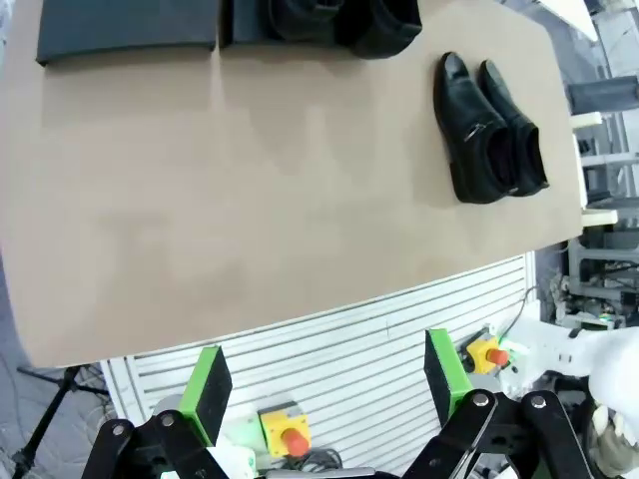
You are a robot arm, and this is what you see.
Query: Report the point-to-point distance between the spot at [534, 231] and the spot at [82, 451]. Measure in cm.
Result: 170.6 cm or so.
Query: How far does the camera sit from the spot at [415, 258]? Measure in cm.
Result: That's 55.5 cm.
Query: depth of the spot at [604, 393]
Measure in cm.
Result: The camera is 55.0 cm from the spot at [604, 393].
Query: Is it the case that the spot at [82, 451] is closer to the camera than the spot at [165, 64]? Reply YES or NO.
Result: NO
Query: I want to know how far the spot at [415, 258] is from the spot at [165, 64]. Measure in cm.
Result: About 45.6 cm, straight-line.
